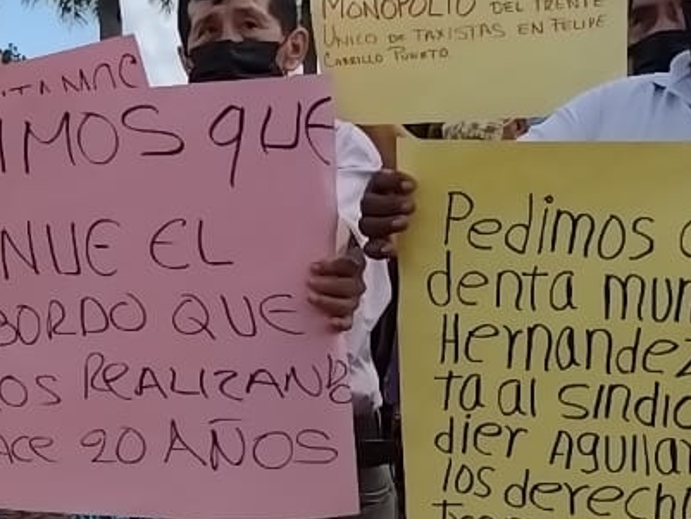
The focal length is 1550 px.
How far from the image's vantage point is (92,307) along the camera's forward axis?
2.53 meters

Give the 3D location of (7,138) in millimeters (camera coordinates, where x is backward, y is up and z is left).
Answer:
(-2528, 201, 558)

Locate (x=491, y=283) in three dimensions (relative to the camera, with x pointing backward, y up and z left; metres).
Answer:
(-2.28, -0.04, -0.21)

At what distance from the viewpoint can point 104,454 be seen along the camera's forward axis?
255 centimetres

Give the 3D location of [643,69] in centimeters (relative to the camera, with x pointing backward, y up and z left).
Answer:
(-436, 50, -79)

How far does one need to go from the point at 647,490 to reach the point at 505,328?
0.30 m

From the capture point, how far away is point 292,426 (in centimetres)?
246

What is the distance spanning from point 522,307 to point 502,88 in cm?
194

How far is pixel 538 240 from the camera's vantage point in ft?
7.38

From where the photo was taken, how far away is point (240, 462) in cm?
248

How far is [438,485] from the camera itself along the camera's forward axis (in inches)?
92.2

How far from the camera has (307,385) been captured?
2439 mm

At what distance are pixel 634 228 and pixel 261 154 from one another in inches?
22.4

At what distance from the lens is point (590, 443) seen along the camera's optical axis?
7.42ft

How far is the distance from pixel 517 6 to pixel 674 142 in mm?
2101

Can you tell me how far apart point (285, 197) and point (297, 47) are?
2.67 ft

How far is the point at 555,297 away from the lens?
225 centimetres

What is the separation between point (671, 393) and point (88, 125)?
987 millimetres
